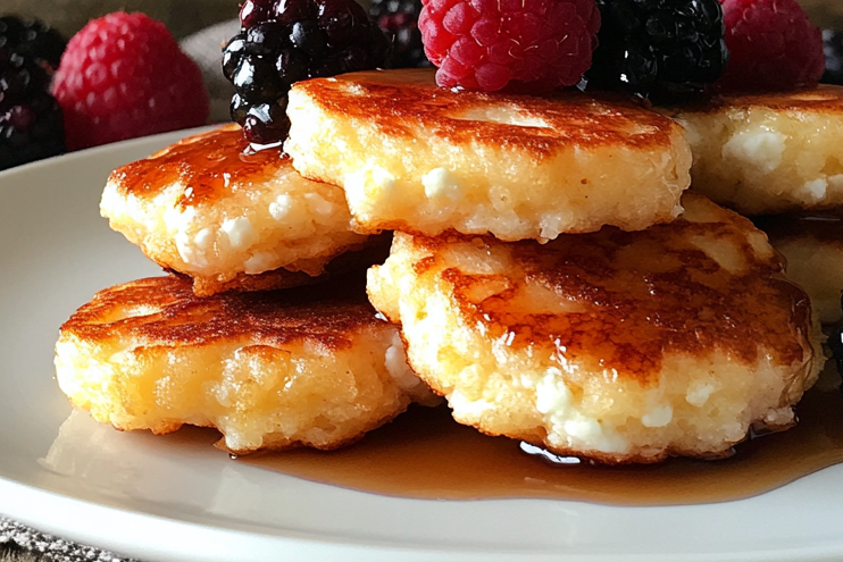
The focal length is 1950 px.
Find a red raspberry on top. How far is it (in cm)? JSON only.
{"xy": [505, 14], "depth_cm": 28.4}
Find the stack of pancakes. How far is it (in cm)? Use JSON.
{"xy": [514, 266], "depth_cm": 27.1}
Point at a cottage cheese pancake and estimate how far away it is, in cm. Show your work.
Pixel: (609, 333)
Edges: (372, 299), (818, 351)
Size in the image = sqrt((818 - 372)**2 + (351 - 299)**2) = 449 px
True size ~ 6.0 cm
Distance from the camera = focal length * true size / size in the image = 1950 * 6.0 / 449 = 26.1 cm
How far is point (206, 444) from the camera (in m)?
0.263
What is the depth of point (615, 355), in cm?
25.4
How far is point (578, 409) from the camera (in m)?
0.251
